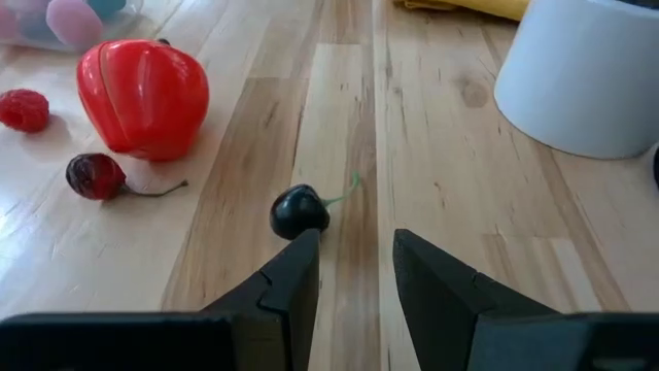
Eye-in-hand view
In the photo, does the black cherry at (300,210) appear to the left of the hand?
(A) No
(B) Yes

B

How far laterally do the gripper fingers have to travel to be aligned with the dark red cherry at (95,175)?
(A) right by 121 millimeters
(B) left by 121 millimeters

B

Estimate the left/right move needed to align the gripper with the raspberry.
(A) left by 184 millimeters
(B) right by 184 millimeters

A

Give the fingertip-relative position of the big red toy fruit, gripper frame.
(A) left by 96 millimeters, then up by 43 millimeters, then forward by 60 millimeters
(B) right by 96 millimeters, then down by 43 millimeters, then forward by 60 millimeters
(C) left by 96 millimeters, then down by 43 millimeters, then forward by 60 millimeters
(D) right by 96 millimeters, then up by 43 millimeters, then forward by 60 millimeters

A

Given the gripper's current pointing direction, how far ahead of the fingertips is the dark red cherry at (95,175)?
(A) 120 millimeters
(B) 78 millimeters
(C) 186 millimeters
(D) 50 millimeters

D

